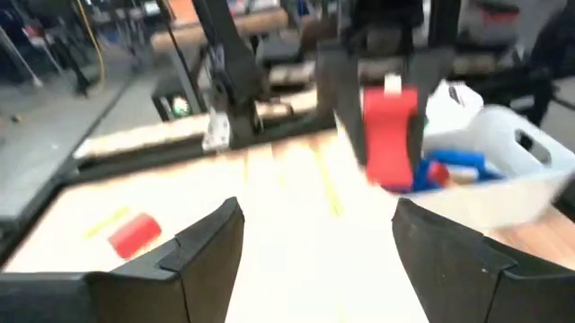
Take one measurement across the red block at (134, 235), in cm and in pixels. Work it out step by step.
Actual span ≈ 3.7 cm
Edges: (126, 224), (143, 246)
Span in the image = √((143 − 126)² + (246 − 224)²) = 28 px
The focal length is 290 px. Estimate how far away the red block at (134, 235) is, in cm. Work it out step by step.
Depth = focal length × actual span ÷ span in the image = 290 × 3.7 ÷ 28 = 38.3 cm
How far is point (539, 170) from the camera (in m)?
0.319
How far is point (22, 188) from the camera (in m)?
2.167
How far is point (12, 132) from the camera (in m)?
3.121
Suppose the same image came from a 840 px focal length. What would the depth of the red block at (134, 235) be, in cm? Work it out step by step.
Depth = focal length × actual span ÷ span in the image = 840 × 3.7 ÷ 28 = 111.0 cm
